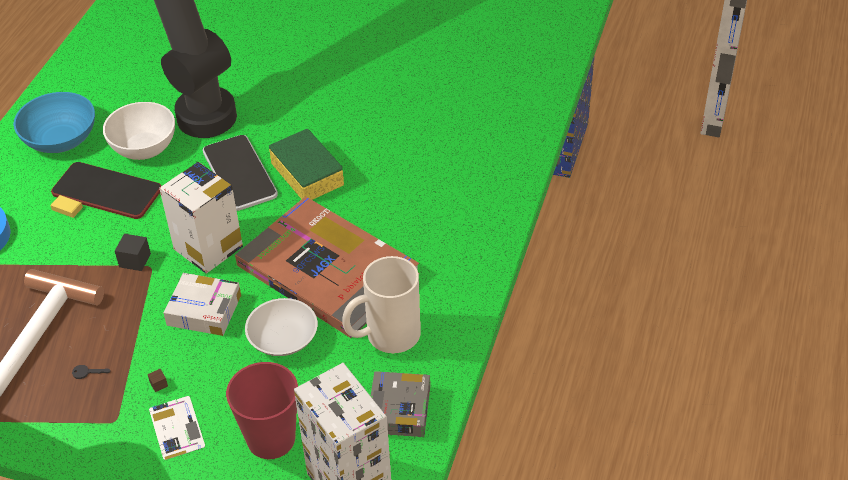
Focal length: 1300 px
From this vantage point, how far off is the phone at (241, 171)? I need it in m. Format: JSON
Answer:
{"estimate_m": 1.97}
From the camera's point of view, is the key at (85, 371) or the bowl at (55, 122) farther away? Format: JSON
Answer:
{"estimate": "bowl"}
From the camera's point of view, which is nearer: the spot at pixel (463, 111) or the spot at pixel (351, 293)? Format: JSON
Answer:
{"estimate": "spot at pixel (351, 293)"}
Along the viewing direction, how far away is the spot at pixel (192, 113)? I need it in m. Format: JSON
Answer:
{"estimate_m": 2.03}
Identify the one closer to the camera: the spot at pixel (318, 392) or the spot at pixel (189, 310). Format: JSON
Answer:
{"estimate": "spot at pixel (318, 392)"}
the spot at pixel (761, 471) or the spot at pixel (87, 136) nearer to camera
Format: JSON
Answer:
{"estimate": "spot at pixel (87, 136)"}
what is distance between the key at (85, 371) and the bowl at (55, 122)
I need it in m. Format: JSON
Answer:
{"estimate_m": 0.51}
